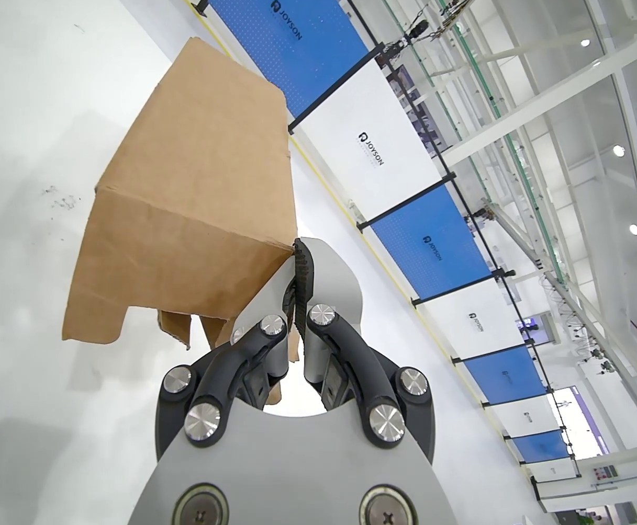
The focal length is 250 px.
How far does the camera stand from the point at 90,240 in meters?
0.086

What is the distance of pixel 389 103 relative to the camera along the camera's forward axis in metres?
2.233

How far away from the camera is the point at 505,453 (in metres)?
3.795

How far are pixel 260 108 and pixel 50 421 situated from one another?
238 mm

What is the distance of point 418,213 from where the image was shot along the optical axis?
9.011 ft

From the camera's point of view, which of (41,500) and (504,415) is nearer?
(41,500)

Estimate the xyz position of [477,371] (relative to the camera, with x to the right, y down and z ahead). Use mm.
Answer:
(2180, 1520, 3621)

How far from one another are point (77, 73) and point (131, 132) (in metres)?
0.285

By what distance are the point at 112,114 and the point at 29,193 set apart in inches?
5.65

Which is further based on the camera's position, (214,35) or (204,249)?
(214,35)

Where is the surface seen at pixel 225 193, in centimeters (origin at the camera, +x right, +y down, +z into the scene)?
(-4.4, -3.1, 11.3)

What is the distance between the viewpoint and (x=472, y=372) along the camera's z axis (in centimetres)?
365.1

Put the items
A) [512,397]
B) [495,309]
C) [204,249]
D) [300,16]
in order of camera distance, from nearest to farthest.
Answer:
1. [204,249]
2. [300,16]
3. [495,309]
4. [512,397]

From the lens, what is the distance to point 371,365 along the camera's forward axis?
7.4 centimetres

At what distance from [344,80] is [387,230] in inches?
62.26

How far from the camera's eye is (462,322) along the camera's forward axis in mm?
3338

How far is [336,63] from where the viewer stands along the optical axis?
2.106 metres

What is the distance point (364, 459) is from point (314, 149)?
283.7cm

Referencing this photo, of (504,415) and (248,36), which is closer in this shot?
(248,36)

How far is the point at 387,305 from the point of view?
102.44 inches

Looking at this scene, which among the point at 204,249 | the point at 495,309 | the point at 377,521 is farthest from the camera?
the point at 495,309

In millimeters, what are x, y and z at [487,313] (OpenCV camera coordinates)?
(2056, 639, 3201)

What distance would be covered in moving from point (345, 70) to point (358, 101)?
0.280 m
